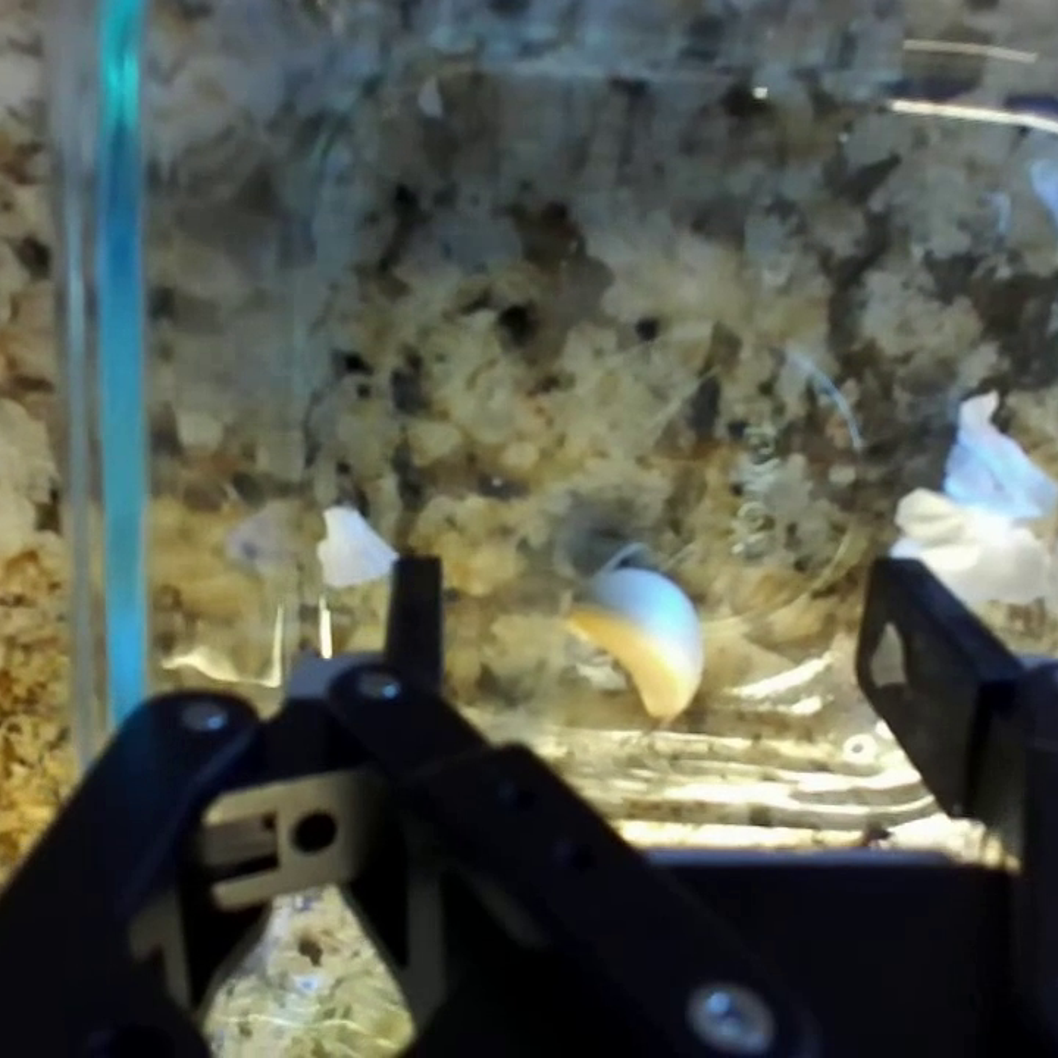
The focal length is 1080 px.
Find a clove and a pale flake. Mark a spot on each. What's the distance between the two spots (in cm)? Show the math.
Clove: at (657, 612), depth: about 17.5 cm
Pale flake: at (353, 548), depth: about 17.7 cm
Difference in the image plane: about 5.1 cm
Depth difference = 17.7 - 17.5 = 0.2 cm
Distance = sqrt(difference in the image plane^2 + depth difference^2) = sqrt(5.1^2 + 0.2^2) = 5.1 cm
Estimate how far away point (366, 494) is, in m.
0.175
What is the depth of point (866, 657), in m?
0.167
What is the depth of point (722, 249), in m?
0.164
